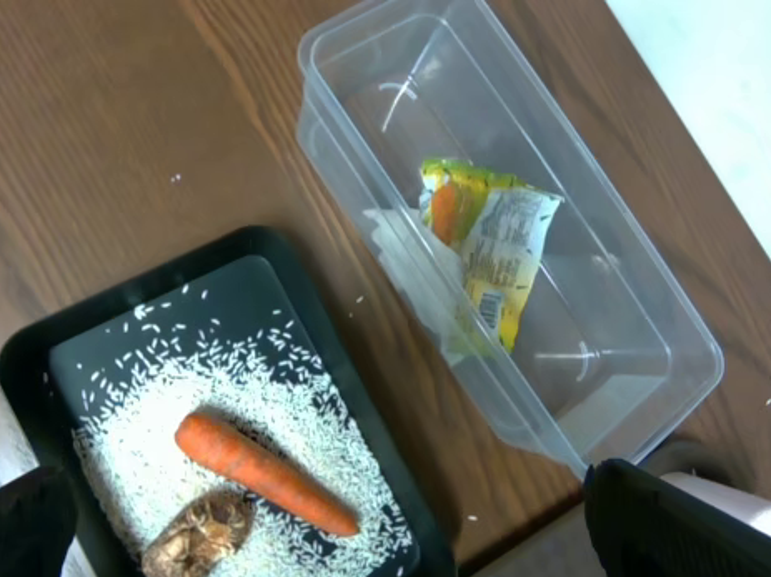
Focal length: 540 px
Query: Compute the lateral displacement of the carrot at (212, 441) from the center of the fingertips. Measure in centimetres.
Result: Left by 7.3 cm.
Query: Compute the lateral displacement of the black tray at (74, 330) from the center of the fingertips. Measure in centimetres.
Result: Left by 16.4 cm.
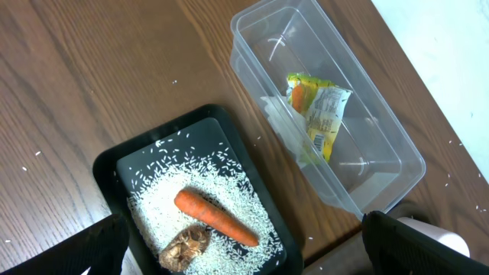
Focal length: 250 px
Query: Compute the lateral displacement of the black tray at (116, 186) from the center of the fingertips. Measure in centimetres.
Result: Left by 17.7 cm.
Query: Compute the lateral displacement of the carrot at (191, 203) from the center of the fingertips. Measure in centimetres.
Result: Left by 7.3 cm.
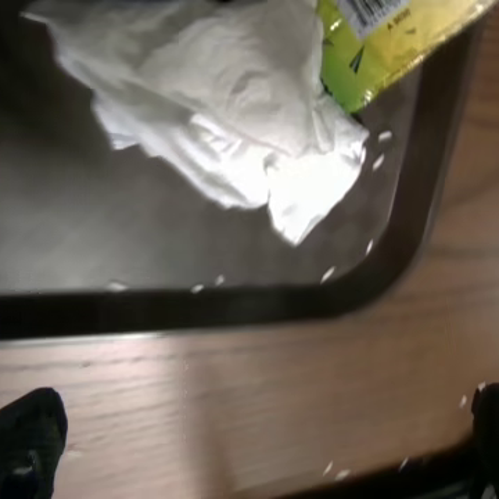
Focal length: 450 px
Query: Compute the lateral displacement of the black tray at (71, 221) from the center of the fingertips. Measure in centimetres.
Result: Left by 7.2 cm.
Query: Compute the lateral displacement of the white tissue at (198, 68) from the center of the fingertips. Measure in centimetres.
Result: Left by 2.2 cm.
